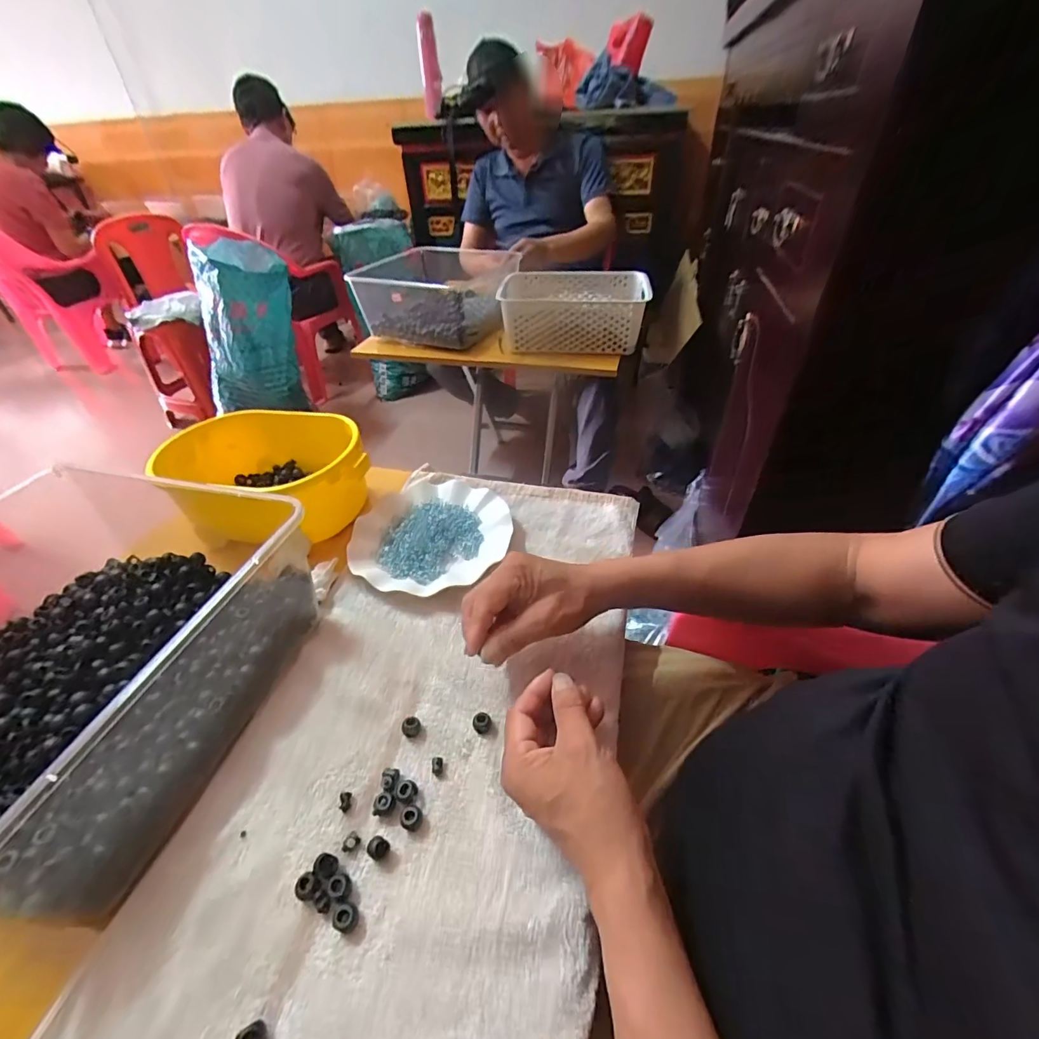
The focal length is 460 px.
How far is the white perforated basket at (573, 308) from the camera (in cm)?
103.8
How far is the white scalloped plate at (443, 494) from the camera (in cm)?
55.6
